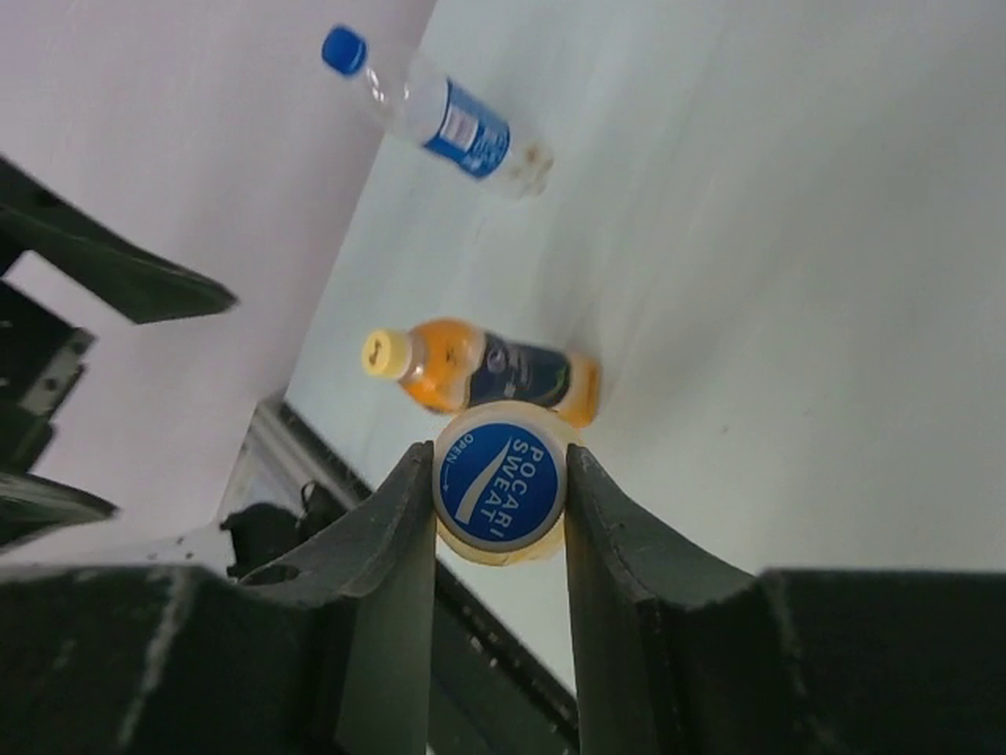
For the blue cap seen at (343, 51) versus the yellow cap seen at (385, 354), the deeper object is the blue cap.
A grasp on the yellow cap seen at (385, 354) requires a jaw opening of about 31 millimetres.
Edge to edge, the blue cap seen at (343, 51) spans 31 millimetres.
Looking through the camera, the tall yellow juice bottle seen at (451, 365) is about 397 millimetres away.
